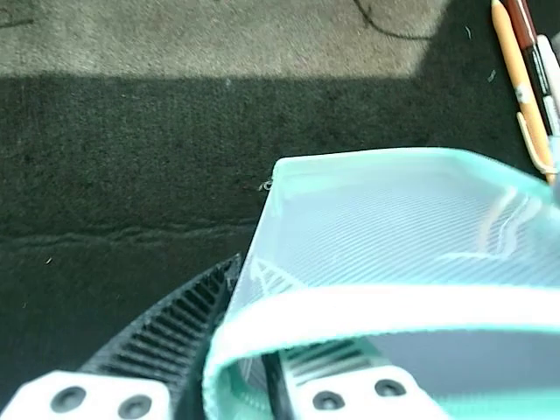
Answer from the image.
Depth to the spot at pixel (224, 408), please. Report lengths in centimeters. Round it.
10

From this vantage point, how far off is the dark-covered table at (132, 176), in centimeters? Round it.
29

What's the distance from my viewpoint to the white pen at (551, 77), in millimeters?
279

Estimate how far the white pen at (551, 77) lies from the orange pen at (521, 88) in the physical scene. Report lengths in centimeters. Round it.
2

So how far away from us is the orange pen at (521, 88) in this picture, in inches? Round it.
11

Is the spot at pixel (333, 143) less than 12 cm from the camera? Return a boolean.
False

